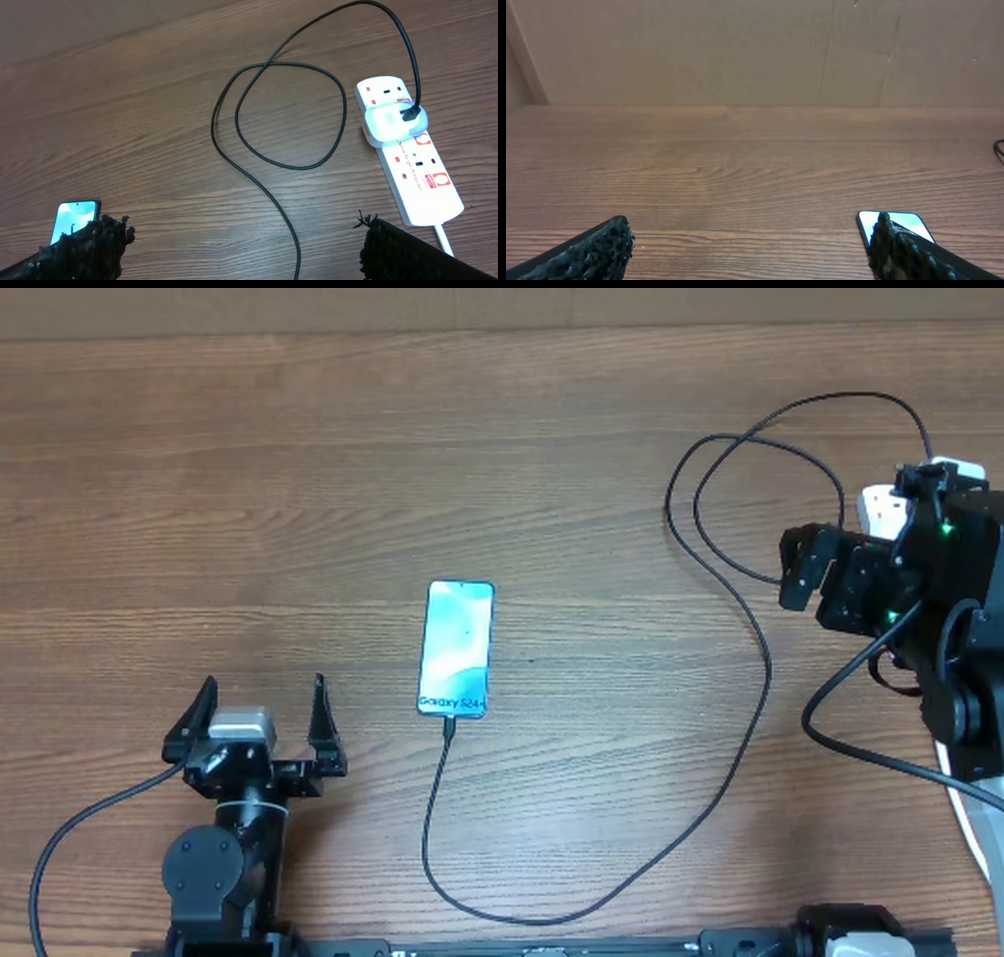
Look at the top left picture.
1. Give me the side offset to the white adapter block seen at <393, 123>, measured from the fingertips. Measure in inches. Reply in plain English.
Measured left/right from the fingertips, the white adapter block seen at <393, 123> sits 7.0 inches right.
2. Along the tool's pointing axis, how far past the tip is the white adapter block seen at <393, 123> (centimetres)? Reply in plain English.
The forward distance from the fingertips along the gripper's axis to the white adapter block seen at <393, 123> is 21.5 centimetres.
